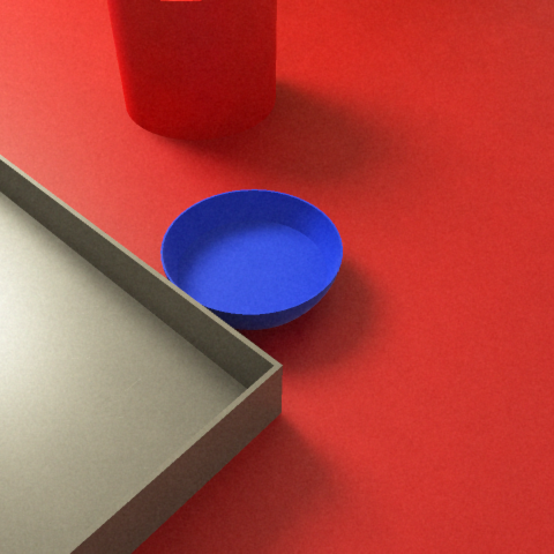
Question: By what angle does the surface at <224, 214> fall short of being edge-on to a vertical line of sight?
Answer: 24°

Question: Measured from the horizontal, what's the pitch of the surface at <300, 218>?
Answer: 68°

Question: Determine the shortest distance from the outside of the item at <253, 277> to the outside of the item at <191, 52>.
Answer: 9.6 centimeters

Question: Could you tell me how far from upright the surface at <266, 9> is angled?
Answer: 0°

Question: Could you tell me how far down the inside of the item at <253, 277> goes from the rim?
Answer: 1.9 centimeters

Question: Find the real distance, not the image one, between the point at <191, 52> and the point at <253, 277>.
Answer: 16.8 centimeters

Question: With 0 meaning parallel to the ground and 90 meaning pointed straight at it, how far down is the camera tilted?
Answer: 46°

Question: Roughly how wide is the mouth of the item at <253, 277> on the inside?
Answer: 10.1 centimeters

